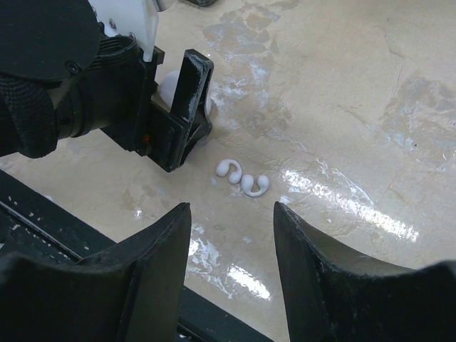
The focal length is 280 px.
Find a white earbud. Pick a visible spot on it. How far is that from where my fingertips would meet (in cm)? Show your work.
Where the fingertips would meet: at (231, 209), depth ≈ 14.9 cm
White earbud: at (222, 170), depth ≈ 28.7 cm
Ahead = object depth - fingertip depth = 28.7 - 14.9 = 13.8 cm
Right of the fingertips ≈ -1.0 cm
Down from the fingertips ≈ -2.3 cm
Distance = √(ahead² + right² + down²) = √(13.8² + (-1.0)² + (-2.3)²) = 14.0 cm
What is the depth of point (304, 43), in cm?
30.7
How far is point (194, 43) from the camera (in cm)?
33.3
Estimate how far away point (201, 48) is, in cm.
33.0
